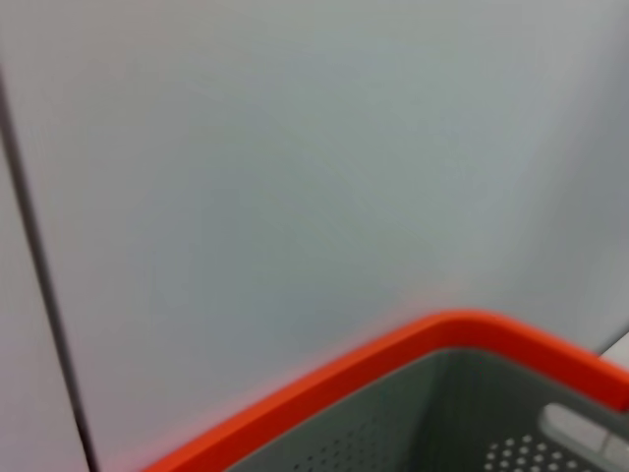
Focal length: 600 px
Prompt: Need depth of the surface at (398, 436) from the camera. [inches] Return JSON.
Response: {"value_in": 16.0}

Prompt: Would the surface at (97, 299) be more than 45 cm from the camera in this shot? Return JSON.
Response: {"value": false}

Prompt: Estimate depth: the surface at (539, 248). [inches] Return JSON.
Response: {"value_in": 19.0}

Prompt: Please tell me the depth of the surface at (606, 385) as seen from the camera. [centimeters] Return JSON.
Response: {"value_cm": 34.1}

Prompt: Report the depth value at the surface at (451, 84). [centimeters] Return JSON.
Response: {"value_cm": 32.6}

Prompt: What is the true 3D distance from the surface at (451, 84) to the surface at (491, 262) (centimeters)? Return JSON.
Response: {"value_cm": 16.0}

